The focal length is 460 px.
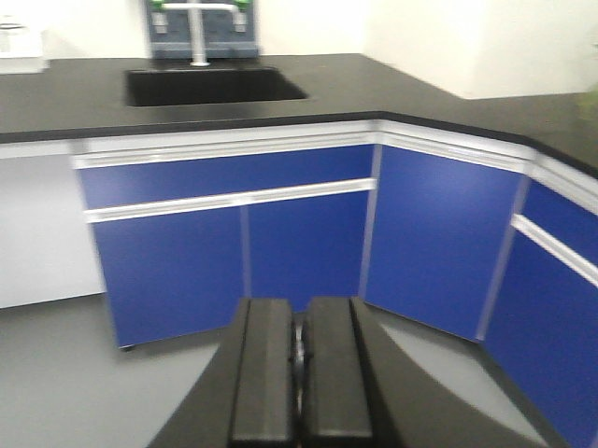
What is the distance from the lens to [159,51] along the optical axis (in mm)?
1623

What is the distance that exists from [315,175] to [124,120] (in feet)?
1.649

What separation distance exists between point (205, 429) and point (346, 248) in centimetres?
135.7

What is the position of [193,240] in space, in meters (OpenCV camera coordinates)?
(-0.286, 0.082, 1.240)

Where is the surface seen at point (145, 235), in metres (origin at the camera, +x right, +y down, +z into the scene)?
(-0.399, 0.067, 1.190)

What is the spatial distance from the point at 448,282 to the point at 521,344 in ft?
0.797

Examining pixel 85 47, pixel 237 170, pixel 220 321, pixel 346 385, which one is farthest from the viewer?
pixel 85 47

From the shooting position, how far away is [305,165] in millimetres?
1240

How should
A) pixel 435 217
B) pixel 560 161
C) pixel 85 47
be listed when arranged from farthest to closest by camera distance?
pixel 85 47
pixel 435 217
pixel 560 161

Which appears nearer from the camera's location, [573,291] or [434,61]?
[573,291]

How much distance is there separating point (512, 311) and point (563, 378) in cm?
19.5

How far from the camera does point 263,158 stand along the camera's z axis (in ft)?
3.910

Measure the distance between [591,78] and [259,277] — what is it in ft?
3.963

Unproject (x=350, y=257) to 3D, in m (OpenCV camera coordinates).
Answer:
(0.159, 0.148, 1.435)

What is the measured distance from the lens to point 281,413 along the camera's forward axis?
0.077m

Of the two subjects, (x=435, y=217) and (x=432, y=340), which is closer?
(x=435, y=217)

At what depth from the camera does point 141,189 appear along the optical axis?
1130mm

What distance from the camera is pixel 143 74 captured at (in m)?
1.486

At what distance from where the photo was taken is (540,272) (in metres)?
1.113

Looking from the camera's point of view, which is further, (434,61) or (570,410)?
(434,61)

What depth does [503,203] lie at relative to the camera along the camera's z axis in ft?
3.851

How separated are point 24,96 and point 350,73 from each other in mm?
979

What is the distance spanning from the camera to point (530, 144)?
108.5 centimetres
